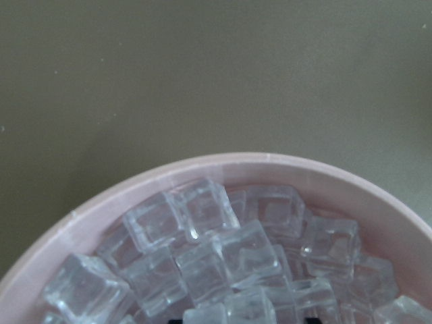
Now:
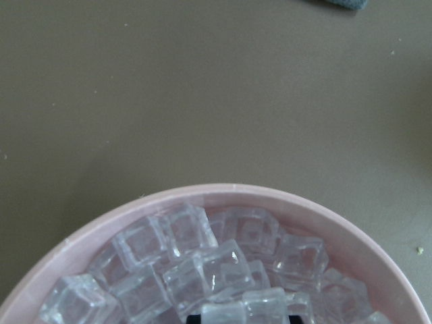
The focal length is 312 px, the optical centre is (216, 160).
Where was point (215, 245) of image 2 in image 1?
[237, 226]
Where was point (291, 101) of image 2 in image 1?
[315, 76]
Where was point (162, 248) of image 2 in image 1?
[179, 228]
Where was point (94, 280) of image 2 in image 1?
[104, 263]
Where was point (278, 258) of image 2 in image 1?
[306, 242]
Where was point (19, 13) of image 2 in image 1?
out of view
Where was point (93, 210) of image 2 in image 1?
[99, 189]
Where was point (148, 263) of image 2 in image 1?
[161, 245]
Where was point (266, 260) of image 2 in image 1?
[291, 244]
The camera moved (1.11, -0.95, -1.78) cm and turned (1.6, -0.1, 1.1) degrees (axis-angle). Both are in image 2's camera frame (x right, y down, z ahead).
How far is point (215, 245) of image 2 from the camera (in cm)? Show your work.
In image 1: (237, 226)
Lens distortion: small
With the camera's turn undone = (237, 226) rotated by (-1.6, 0.1, -1.1) degrees = (239, 235)
Disparity in x = 239 - 215 = 24 px
Pixels from centre = 239 - 216 = 23 px
Depth = (focal length * move right - pixels from centre * move ahead) / disparity = (312 * 1.11 - 23 * (-1.78)) / 24 = (346.32 - (-40.94)) / 24 = 387.26 / 24 = 16.1 cm
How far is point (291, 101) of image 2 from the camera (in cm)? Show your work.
In image 1: (315, 76)
Lens distortion: small
With the camera's turn undone = (315, 76) rotated by (-1.6, 0.1, -1.1) degrees = (313, 83)
Disparity in x = 313 - 291 = 22 px
Pixels from centre = 313 - 216 = 97 px
Depth = (focal length * move right - pixels from centre * move ahead) / disparity = (312 * 1.11 - 97 * (-1.78)) / 22 = (346.32 - (-172.66)) / 22 = 518.98 / 22 = 23.6 cm
